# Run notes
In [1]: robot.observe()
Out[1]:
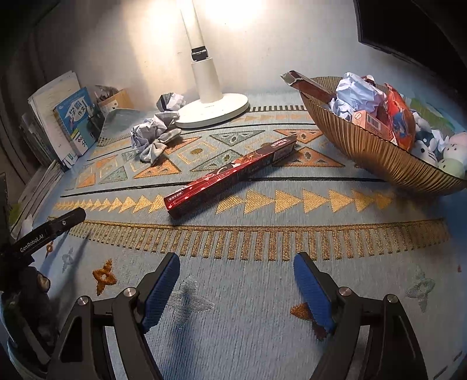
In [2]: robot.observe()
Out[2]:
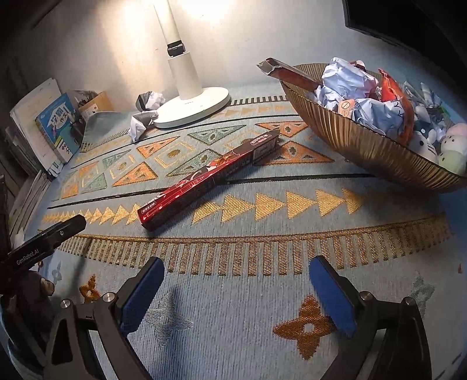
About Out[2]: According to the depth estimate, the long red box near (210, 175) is 157 millimetres from the camera.
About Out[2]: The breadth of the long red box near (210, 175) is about 21 millimetres.
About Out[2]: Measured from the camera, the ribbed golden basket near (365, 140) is 88 millimetres away.
